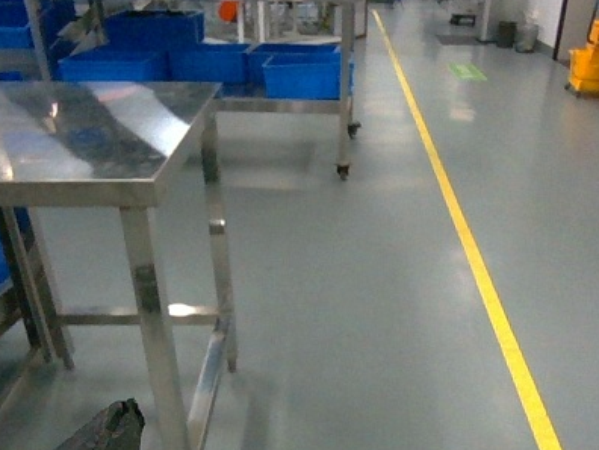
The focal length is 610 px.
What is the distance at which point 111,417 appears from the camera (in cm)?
9.0

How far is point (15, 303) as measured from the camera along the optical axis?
64.49 inches

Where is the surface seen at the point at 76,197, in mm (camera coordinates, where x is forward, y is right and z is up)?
(832, -297, 34)

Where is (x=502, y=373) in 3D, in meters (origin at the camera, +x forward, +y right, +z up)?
(1.661, 0.574, -0.419)

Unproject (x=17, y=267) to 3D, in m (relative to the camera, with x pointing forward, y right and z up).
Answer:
(1.565, -0.712, -0.110)

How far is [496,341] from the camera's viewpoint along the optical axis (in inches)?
70.79

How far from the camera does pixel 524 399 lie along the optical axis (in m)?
1.555

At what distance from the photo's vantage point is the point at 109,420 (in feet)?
0.296

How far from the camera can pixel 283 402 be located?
1.558 meters

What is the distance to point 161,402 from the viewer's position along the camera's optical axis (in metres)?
0.991

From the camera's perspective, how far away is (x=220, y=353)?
57.18 inches

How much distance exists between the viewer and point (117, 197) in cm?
82.9
